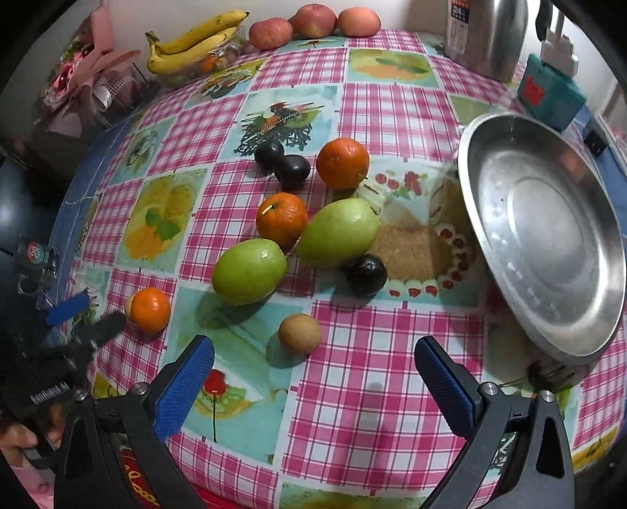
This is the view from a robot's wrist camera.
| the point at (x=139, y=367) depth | 0.167 m. |
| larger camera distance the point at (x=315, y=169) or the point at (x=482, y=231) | The point at (x=315, y=169). |
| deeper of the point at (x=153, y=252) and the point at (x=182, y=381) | The point at (x=153, y=252). |
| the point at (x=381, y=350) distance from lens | 0.142 m. |
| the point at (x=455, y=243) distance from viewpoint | 0.151 m. |
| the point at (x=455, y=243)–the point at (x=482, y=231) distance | 0.034 m. |
